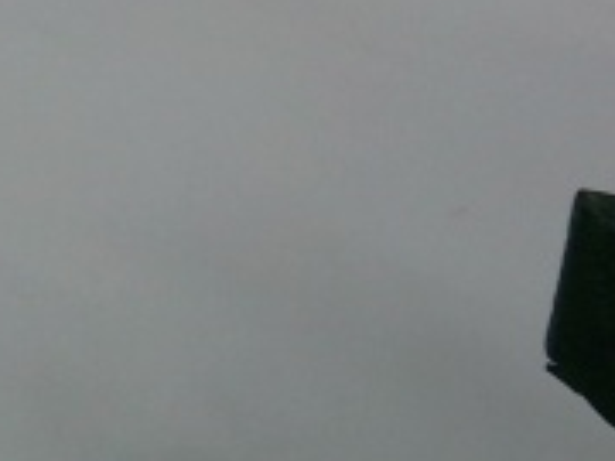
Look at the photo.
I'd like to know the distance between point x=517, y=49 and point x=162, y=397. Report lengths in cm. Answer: It comes to 19.3 centimeters.
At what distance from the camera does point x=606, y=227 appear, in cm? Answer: It's about 9.4 centimeters away.
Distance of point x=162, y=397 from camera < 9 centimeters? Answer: Nope
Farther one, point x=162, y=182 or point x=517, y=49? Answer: Point x=517, y=49, by depth.
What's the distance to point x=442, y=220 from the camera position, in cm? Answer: Depth: 21.7 centimeters.
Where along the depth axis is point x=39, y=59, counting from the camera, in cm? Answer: I'd say 24.0 centimeters.
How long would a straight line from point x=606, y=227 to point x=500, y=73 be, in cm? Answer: That's roughly 19.1 centimeters.
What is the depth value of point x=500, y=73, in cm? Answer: Close to 27.4 centimeters.
